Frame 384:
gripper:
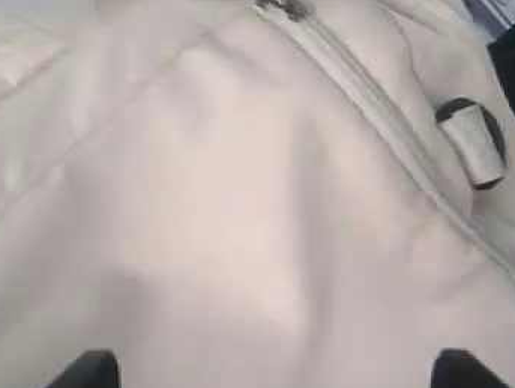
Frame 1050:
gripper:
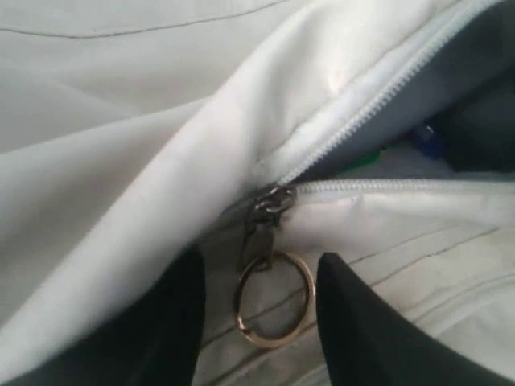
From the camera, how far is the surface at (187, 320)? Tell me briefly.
That's 9.4 cm.
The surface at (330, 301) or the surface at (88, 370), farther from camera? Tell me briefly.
The surface at (330, 301), I'd say.
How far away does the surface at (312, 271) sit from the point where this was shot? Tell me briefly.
Looks like 15.1 cm.
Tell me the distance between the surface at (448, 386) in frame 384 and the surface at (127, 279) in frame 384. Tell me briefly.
26.4 cm
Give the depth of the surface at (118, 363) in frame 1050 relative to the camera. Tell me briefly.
The camera is 6.5 cm from the surface at (118, 363) in frame 1050.
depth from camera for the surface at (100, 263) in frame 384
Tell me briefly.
Depth: 36.2 cm.
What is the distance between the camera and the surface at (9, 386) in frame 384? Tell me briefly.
Approximately 32.2 cm.
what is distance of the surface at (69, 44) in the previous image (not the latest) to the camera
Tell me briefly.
I'd estimate 40.6 cm.
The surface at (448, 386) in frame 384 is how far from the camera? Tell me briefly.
Approximately 11.7 cm.
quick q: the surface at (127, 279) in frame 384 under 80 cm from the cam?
yep
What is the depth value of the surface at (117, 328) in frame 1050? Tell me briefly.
It's about 7.7 cm away.
